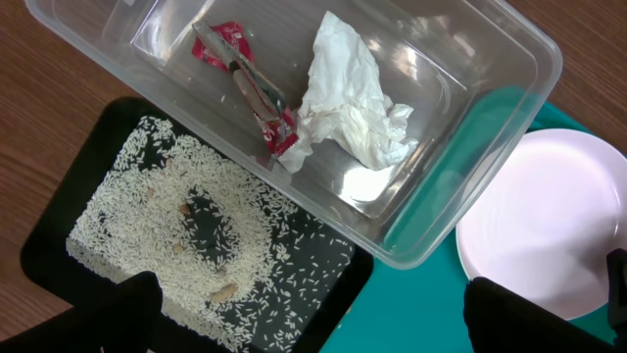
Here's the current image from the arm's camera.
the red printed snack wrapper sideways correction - left 3.1 cm
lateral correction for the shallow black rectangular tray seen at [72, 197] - left
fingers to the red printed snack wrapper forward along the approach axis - 19.2 cm
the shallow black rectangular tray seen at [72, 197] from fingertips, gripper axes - left 22.9 cm, then down 7.6 cm, then forward 18.7 cm
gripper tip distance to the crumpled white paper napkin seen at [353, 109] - 19.4 cm
